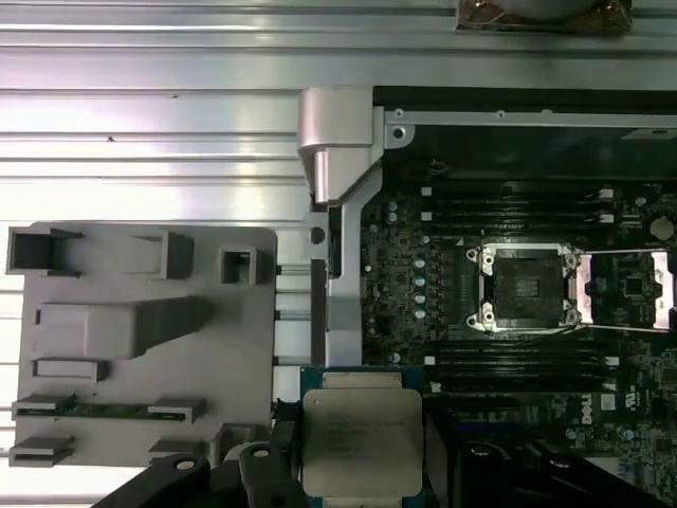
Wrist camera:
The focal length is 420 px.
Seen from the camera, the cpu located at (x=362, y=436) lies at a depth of 6 inches.
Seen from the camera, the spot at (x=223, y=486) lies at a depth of 4 inches.
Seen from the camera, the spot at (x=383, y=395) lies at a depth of 6 inches.
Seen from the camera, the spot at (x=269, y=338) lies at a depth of 14 inches.
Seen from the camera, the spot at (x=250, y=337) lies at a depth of 14 inches.
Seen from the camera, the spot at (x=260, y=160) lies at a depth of 15 inches.
